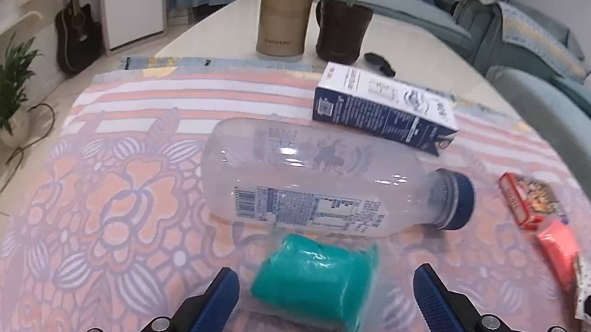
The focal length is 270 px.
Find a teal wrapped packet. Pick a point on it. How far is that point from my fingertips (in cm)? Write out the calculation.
Where the fingertips would meet: at (327, 269), depth ≈ 13.1 cm
Teal wrapped packet: at (314, 290), depth ≈ 11.4 cm
Forward = object depth - fingertip depth = 11.4 - 13.1 = -1.7 cm
Right of the fingertips ≈ -0.6 cm
Down from the fingertips ≈ 0.6 cm
Straight-line distance = sqrt(forward^2 + right^2 + down^2) = sqrt((-1.7)^2 + (-0.6)^2 + 0.6^2) = 1.9 cm
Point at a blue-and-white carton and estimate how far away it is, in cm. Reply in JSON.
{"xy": [383, 110], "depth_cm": 21.7}
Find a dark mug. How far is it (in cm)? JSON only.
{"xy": [342, 28], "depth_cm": 31.7}
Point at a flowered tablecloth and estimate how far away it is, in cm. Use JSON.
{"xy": [112, 217], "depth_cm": 13.7}
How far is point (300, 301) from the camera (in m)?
0.113
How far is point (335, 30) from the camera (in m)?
0.321
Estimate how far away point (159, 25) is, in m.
1.357
